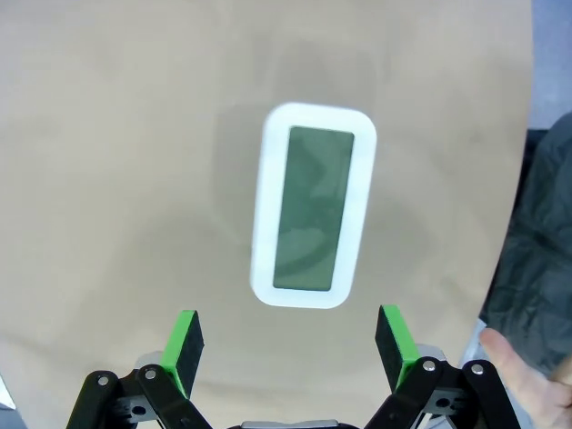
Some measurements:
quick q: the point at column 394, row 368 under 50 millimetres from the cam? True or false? False
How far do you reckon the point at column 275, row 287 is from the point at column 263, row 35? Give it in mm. 182
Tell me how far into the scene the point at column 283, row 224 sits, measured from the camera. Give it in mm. 210
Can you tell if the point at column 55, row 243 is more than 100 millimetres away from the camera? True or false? True
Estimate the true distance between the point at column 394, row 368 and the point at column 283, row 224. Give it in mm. 122
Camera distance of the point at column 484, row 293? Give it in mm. 283
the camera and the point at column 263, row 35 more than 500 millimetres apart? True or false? False
